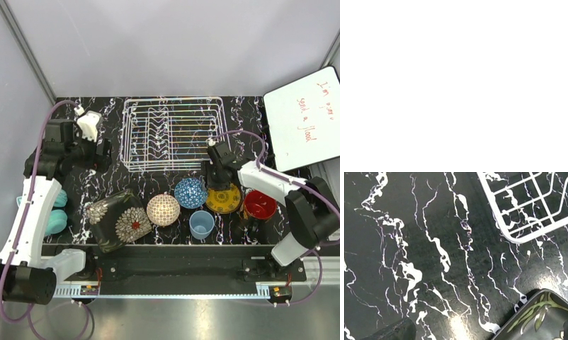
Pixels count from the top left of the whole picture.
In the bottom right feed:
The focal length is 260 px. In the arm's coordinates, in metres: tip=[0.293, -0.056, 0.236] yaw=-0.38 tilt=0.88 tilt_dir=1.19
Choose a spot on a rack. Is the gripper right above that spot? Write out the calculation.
Rack: pixel (558, 183)
Spot straight below the gripper: (492, 305)
Error right in the picture ≈ 0.097 m
Error up in the picture ≈ 0.181 m
Picture right, in the arm's axes = (cos(yaw), sin(yaw)) = (cos(-0.38), sin(-0.38)) = (0.929, -0.371)
Picture up, in the arm's axes = (-sin(yaw), cos(yaw)) = (0.371, 0.929)
Move = error right × picture right + error up × picture up = 0.097 × (0.929, -0.371) + 0.181 × (0.371, 0.929) = (0.157, 0.132) m
Goal = tip + move = (0.293, -0.056) + (0.157, 0.132) = (0.450, 0.076) m
Distance to move = √(0.157² + 0.132²) = 0.205 m
Lined up (within 0.02 m)? 0.205 ≥ 0.02, so no
